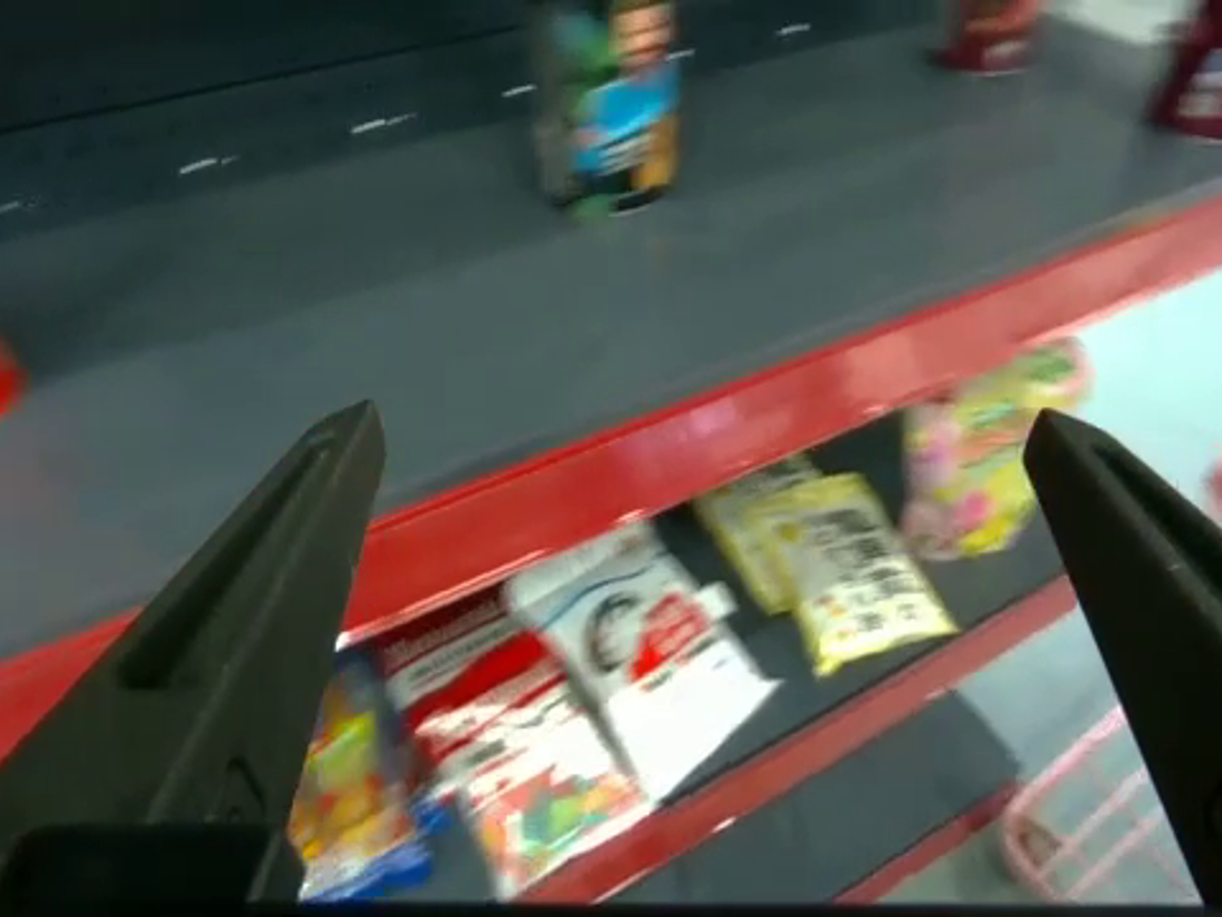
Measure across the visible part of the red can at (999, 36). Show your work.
True size ≈ 5.5 cm
Opposite edges: (950, 36), (1032, 36)
Apparent size = 1032 - 950 = 82 px
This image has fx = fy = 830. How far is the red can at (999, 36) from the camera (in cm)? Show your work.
Distance from the camera = focal length * true size / apparent size = 830 * 5.5 / 82 = 55.7 cm
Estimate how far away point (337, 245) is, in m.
0.431
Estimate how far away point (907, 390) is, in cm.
38.4
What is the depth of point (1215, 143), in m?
0.486
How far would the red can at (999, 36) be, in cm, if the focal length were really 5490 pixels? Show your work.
Distance from the camera = focal length * true size / apparent size = 5490 * 5.5 / 82 = 368.2 cm
